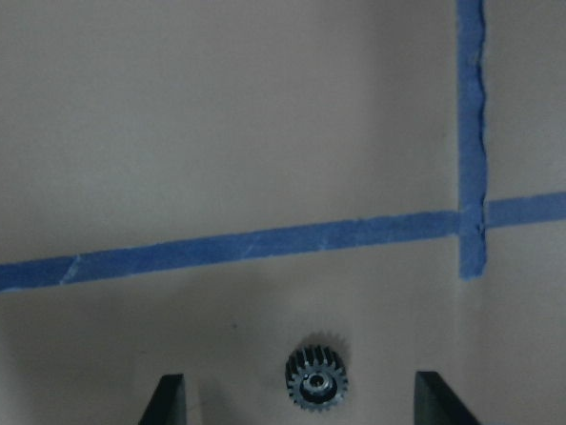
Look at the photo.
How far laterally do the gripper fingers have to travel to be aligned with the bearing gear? Right: 0.7 cm
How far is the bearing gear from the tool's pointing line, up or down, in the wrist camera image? Up: 0.1 cm
